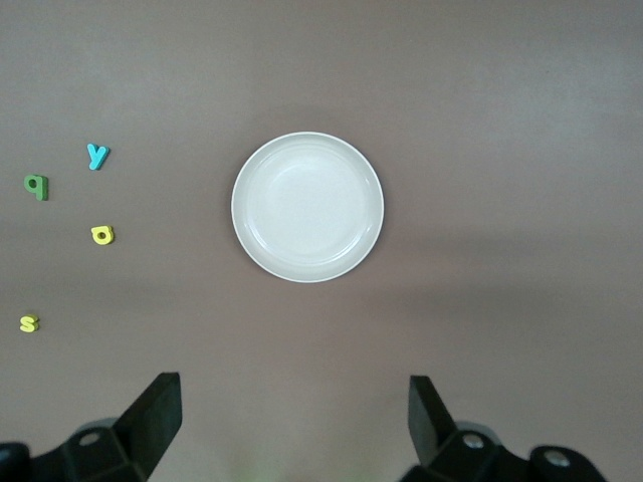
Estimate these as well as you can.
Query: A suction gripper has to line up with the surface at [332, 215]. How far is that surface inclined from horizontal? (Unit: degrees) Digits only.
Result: 1
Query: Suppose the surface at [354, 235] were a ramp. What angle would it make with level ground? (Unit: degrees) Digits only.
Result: 24
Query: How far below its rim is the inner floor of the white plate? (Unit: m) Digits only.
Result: 0.018
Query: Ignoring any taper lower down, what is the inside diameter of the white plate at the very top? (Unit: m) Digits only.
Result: 0.187
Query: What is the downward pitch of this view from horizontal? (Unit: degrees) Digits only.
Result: 77
